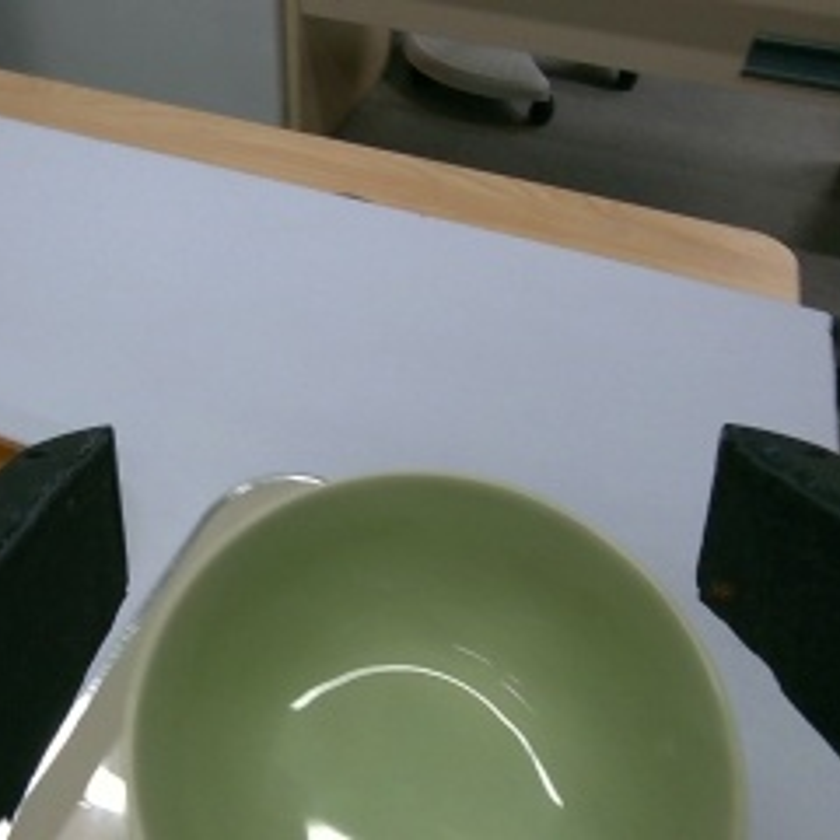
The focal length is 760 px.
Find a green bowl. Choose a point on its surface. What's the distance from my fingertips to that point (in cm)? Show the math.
Where the fingertips would meet: at (407, 477), depth ≈ 11.2 cm
Green bowl: at (425, 673), depth ≈ 20.9 cm
Forward = object depth − fingertip depth = 20.9 − 11.2 = 9.7 cm
Right of the fingertips ≈ 1.3 cm
Down from the fingertips ≈ 6.1 cm
Straight-line distance = √(forward² + right² + down²) = √(9.7² + 1.3² + 6.1²) = 11.5 cm
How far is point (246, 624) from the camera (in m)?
0.184
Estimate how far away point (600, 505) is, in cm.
27.0
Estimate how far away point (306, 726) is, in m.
0.200
